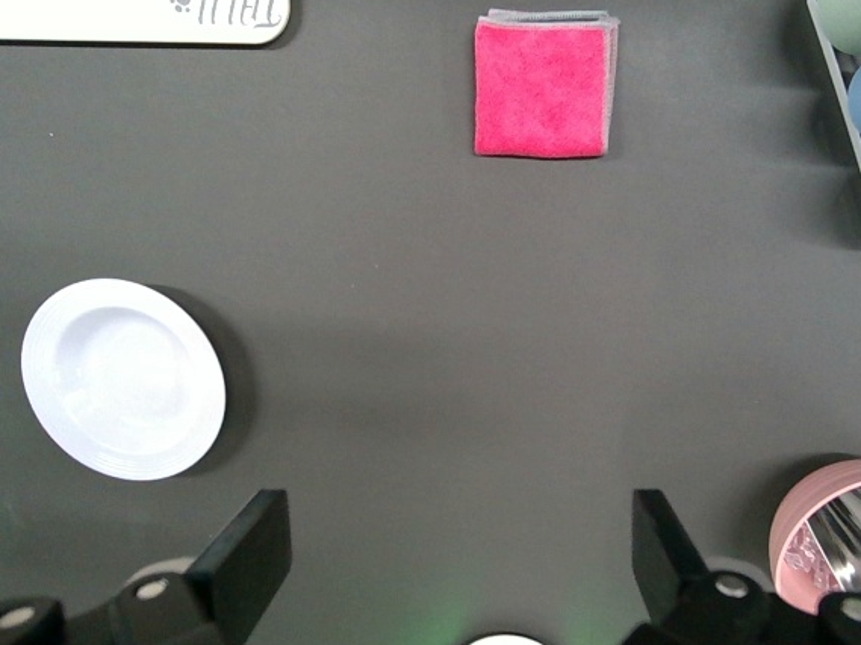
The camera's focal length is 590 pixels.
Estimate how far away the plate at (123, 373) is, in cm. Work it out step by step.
Real size: about 22.3 cm
Edge pixels: (45, 302), (200, 457)
Apparent size = sqrt((200 - 45)^2 + (457 - 302)^2) = 219 px
Depth = focal length * real size / apparent size = 590 * 22.3 / 219 = 60.1 cm
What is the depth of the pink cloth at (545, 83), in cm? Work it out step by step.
Real size: about 12.3 cm
Edge pixels: (543, 157), (547, 13)
Apparent size = sqrt((547 - 543)^2 + (157 - 13)^2) = 144 px
Depth = focal length * real size / apparent size = 590 * 12.3 / 144 = 50.4 cm
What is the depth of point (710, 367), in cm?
56.9
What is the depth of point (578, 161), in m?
0.54
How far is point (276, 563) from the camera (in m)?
0.14
